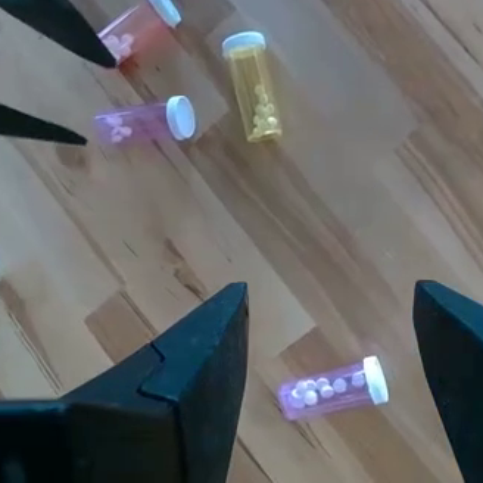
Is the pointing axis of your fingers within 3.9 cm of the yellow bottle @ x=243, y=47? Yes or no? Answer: No
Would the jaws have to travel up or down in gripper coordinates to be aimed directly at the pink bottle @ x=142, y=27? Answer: Up
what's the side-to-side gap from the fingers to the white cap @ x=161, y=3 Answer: Left 0.100 m
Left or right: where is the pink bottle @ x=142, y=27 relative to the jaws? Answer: Left
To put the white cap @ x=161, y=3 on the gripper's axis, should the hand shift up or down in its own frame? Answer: Up
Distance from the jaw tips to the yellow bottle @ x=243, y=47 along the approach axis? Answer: Approximately 0.223 m
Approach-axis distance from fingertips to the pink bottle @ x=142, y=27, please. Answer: Approximately 0.252 m
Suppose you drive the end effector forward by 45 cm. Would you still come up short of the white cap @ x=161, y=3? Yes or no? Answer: No
